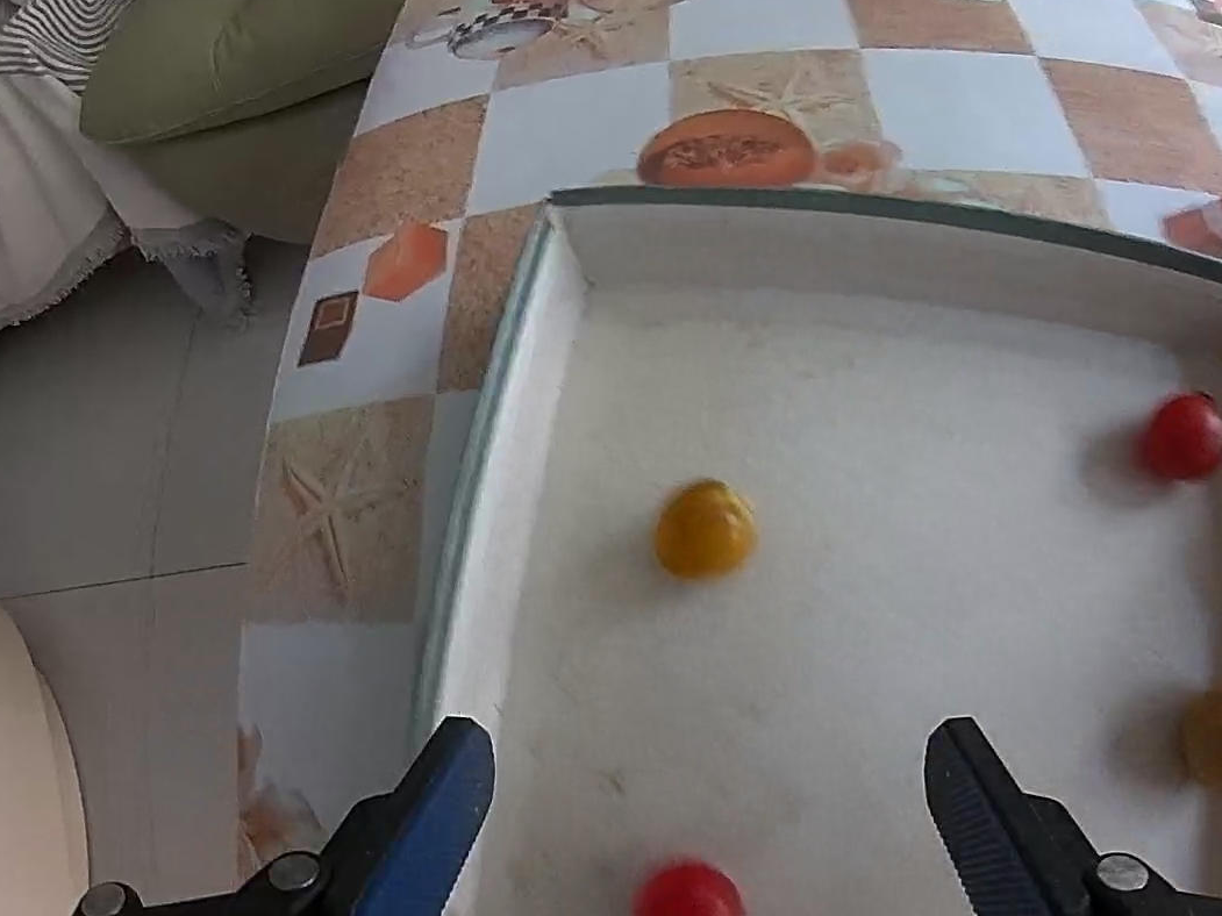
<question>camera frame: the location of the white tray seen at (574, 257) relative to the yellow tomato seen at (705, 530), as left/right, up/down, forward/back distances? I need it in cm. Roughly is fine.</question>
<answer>left by 3; up by 7; forward by 3</answer>
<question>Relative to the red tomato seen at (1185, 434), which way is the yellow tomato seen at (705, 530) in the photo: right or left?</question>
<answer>left</answer>
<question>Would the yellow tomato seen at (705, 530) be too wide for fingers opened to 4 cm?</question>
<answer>no</answer>
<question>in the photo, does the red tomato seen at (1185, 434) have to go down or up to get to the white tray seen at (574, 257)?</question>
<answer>up</answer>
